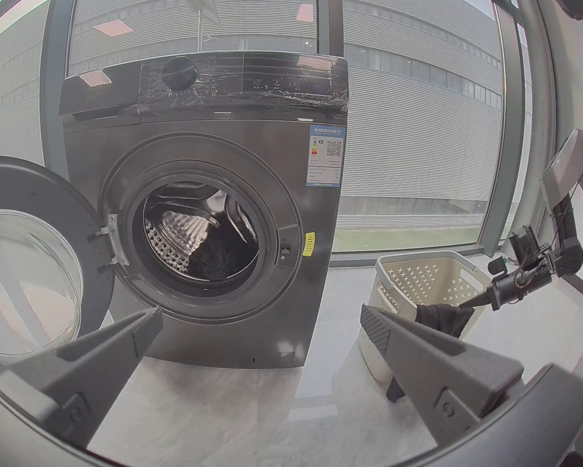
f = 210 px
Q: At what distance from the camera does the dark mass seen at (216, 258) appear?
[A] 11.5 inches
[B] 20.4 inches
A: B
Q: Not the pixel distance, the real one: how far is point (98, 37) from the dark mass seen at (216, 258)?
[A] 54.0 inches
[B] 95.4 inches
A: A
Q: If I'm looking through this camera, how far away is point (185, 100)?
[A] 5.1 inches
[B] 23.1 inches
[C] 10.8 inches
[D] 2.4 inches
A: C
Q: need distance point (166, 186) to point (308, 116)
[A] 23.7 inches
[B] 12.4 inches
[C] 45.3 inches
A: B
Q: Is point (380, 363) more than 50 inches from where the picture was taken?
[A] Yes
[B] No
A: B
